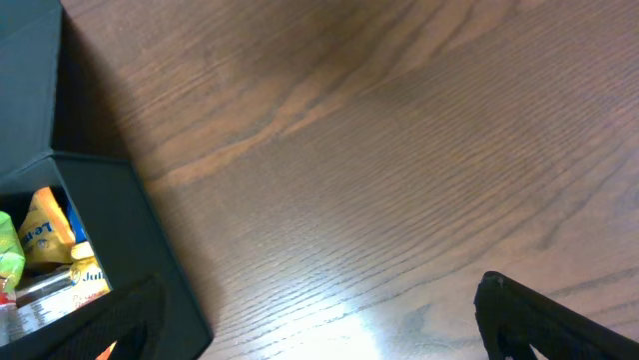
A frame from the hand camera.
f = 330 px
Q: With the packet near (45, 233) fixed, is moving the gripper to the right what it would take to align them? Write 1 for yes and 0 for no.
A: 0
Q: The camera is staying still. Which way should the dark box near (96, 180) move so it's centred from side to side in the photo?
A: right
